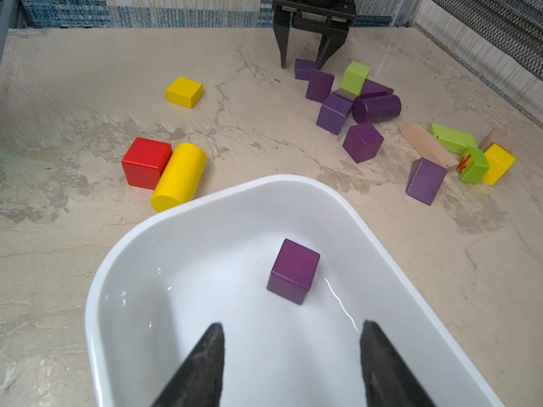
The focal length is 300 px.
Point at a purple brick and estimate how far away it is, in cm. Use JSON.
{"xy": [297, 261], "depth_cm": 21.4}
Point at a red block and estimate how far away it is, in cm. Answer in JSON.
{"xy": [148, 155], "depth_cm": 24.9}
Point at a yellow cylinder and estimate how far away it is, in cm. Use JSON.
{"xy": [174, 192], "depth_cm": 23.3}
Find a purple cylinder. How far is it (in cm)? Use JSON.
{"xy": [379, 108], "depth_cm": 37.3}
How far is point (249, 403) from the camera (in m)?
0.182
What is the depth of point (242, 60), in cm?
42.7
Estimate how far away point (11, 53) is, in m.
0.337
